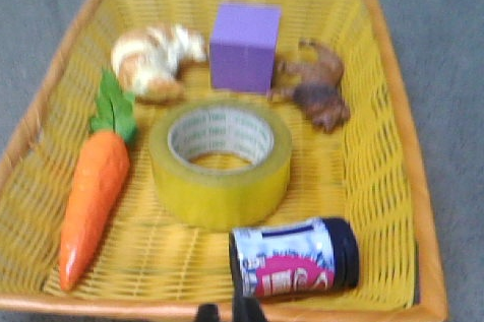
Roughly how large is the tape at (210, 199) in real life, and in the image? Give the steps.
Physical size ≈ 10.1 cm
Endpoints: (152, 164), (289, 164)
Apparent size = 289 − 152 = 137 px
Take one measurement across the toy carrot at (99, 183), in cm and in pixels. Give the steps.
Physical size ≈ 3.8 cm
Endpoints: (73, 176), (121, 190)
Apparent size = √((121 − 73)² + (190 − 176)²) = 50 px
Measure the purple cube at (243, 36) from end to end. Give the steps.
Physical size ≈ 8.2 cm
Endpoints: (237, 91), (248, 4)
Apparent size = √((248 − 237)² + (91 − 4)²) = 88 px
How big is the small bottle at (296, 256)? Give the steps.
Physical size ≈ 8.2 cm
Endpoints: (230, 263), (358, 250)
Apparent size = √((358 − 230)² + (263 − 250)²) = 129 px
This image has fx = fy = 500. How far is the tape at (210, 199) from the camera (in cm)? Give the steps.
Distance from the camera = focal length × physical size / apparent size = 500 × 10.1 / 137 = 36.9 cm
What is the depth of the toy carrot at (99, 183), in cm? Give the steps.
Distance from the camera = focal length × physical size / apparent size = 500 × 3.8 / 50 = 38.0 cm
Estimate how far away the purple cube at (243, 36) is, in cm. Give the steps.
Distance from the camera = focal length × physical size / apparent size = 500 × 8.2 / 88 = 46.6 cm
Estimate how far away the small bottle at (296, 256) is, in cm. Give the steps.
Distance from the camera = focal length × physical size / apparent size = 500 × 8.2 / 129 = 31.8 cm
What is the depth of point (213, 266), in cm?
36.4
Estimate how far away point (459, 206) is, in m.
0.41
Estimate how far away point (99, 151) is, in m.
0.40
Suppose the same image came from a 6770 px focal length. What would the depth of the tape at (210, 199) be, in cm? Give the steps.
Distance from the camera = focal length × physical size / apparent size = 6770 × 10.1 / 137 = 499.1 cm
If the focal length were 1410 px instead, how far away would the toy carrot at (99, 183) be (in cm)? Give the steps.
Distance from the camera = focal length × physical size / apparent size = 1410 × 3.8 / 50 = 107.2 cm
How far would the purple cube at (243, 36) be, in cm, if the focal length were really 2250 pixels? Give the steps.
Distance from the camera = focal length × physical size / apparent size = 2250 × 8.2 / 88 = 209.7 cm
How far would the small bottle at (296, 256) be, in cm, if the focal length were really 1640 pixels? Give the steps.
Distance from the camera = focal length × physical size / apparent size = 1640 × 8.2 / 129 = 104.2 cm
